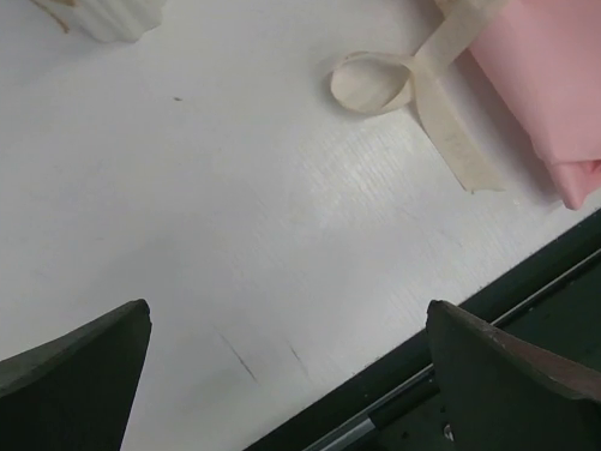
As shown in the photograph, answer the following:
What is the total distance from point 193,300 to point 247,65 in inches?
7.66

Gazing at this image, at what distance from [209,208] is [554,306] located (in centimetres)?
30.0

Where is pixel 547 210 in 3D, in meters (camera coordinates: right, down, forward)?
(0.204, -0.012, 0.391)

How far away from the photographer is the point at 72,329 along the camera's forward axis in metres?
0.39

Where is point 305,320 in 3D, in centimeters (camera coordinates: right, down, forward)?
(0.4, 8.0, 39.1)

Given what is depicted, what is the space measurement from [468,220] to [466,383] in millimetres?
294

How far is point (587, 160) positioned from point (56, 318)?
431 millimetres

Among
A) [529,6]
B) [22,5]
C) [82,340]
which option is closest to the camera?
[82,340]

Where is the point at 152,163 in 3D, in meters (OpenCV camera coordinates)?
(-0.119, -0.050, 0.382)

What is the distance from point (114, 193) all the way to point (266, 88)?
0.491 ft

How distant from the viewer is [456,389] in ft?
0.40

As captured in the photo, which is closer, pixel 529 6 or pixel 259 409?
pixel 529 6

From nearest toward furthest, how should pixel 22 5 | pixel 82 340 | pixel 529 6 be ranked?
pixel 82 340
pixel 529 6
pixel 22 5

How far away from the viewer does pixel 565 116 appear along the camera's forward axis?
1.114ft

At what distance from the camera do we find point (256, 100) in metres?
0.38

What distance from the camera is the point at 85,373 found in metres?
0.10

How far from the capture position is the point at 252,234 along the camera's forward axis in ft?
1.27

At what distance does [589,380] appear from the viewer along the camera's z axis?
8.2 cm

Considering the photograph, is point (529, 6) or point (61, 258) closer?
point (529, 6)

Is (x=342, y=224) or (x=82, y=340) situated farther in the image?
(x=342, y=224)

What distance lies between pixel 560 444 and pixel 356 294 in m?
0.32

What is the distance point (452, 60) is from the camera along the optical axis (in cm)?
36.6

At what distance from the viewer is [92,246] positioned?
38.3 cm
